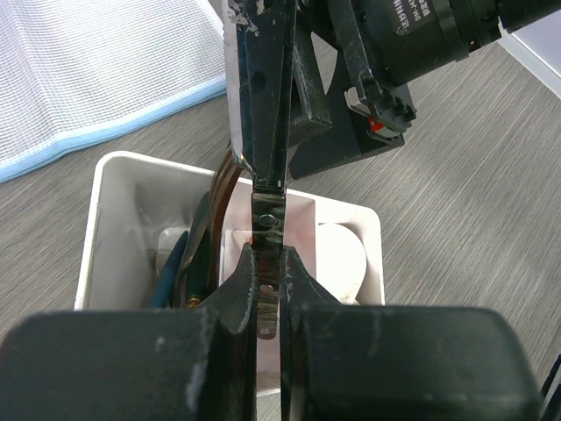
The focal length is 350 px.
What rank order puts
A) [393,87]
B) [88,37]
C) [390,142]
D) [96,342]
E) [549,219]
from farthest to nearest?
1. [549,219]
2. [88,37]
3. [390,142]
4. [393,87]
5. [96,342]

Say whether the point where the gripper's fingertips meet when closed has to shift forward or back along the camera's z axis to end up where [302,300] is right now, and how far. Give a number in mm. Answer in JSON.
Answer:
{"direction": "back", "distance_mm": 61}

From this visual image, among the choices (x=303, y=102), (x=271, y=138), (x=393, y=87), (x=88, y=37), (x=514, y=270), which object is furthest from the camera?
(x=514, y=270)

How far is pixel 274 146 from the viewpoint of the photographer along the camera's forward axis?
0.10m

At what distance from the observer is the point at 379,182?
30.5 cm

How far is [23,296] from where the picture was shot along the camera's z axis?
8.96 inches

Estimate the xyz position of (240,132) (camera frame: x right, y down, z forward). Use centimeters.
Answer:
(-1.2, -2.4, 10.5)

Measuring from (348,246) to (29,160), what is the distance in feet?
0.77

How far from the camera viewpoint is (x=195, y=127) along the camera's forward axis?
0.28 m

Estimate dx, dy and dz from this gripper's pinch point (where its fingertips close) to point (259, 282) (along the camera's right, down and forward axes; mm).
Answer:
(-5, 9, -17)

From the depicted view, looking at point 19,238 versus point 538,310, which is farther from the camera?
point 538,310

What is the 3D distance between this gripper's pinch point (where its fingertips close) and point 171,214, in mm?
105

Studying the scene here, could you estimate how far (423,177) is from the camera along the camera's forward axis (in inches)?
12.44

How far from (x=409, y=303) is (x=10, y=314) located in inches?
11.37

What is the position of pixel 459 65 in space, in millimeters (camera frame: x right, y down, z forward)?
(190, -157, 363)

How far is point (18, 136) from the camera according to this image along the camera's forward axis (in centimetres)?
25.0

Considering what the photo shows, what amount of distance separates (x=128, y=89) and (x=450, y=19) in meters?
0.24

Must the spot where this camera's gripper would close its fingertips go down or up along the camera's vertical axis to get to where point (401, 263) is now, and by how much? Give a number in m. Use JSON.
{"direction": "down", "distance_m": 0.025}

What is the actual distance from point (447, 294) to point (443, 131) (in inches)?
6.17

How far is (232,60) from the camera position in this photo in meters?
0.10

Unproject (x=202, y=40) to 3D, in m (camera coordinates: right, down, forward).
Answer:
(-0.070, -0.153, 0.304)

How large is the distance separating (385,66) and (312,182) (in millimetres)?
126

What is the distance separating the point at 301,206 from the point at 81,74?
21.6cm

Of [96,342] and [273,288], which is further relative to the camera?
[273,288]

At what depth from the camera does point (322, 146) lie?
257 millimetres

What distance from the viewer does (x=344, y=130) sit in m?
0.24
